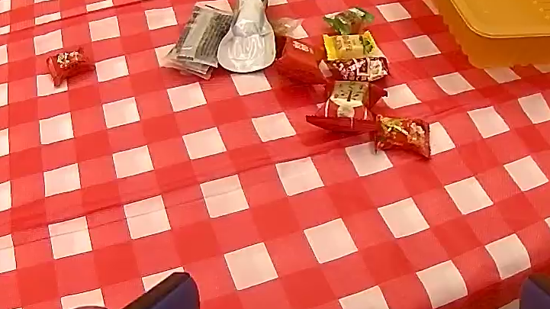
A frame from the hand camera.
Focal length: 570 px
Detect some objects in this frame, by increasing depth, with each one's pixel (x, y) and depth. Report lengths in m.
red candy: [348, 108], 0.417 m
red candy: [412, 134], 0.426 m
red candy: [63, 65], 0.433 m
red candy: [299, 61], 0.453 m
grey plastic packet: [195, 52], 0.454 m
red candy: [367, 69], 0.476 m

